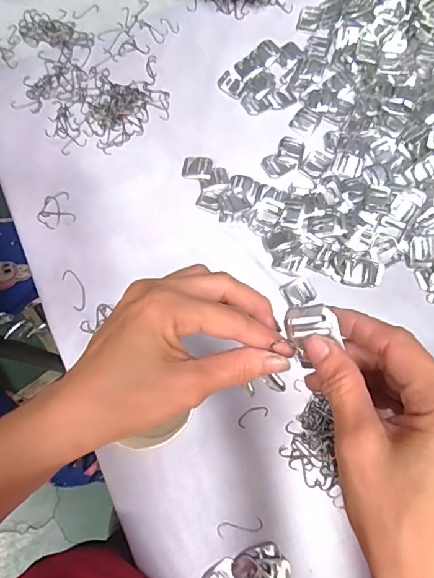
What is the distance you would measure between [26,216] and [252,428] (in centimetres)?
34.3

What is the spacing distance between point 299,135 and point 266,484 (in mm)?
404

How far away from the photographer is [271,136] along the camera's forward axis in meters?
0.544

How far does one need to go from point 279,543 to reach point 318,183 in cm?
38.8

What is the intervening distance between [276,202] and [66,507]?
1.060 m

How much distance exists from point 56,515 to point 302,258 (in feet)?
3.464

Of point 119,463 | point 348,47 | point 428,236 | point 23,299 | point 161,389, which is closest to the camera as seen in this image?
point 161,389

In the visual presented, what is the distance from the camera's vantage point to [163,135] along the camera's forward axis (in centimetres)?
54.3

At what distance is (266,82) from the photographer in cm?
56.8

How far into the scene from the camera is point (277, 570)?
413 mm

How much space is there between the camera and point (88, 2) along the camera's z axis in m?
0.609

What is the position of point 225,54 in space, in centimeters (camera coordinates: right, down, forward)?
(1.1, -30.7, 57.8)

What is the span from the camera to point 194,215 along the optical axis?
20.25 inches

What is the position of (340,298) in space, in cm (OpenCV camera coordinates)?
(13.8, 1.1, 49.2)

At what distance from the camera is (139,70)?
1.874 feet

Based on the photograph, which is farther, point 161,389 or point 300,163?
point 300,163

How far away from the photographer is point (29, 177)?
520 millimetres

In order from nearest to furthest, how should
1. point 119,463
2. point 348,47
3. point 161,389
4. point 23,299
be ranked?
point 161,389 < point 119,463 < point 348,47 < point 23,299

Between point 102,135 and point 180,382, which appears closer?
point 180,382

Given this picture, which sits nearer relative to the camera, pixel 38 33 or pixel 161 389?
pixel 161 389

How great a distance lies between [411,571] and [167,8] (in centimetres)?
67.5

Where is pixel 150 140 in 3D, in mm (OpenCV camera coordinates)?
(-81, -183, 542)

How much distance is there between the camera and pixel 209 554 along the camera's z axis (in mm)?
423
